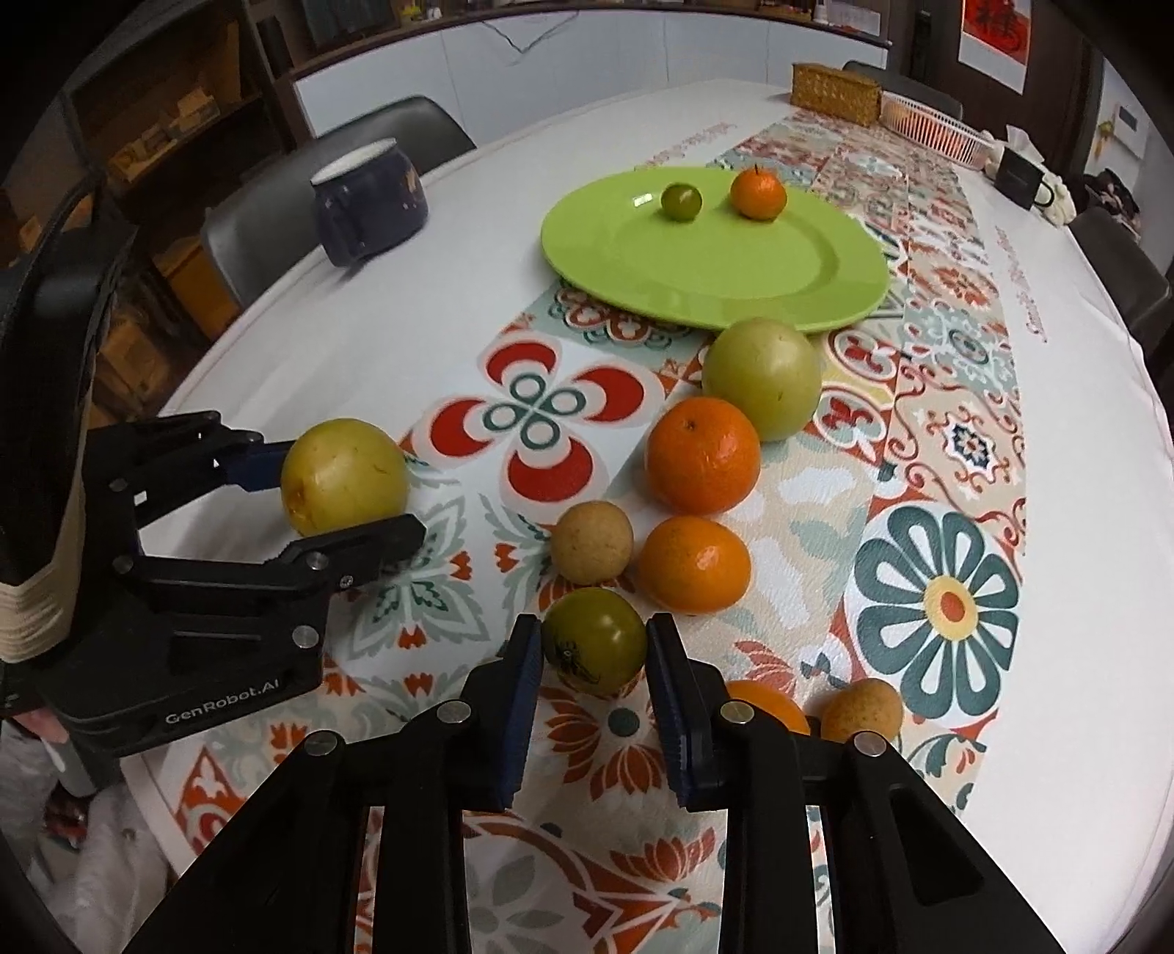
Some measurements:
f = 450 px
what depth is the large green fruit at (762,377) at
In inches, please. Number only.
6
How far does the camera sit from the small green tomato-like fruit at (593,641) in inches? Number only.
4
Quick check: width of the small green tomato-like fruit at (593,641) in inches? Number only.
1
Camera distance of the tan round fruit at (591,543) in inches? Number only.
6
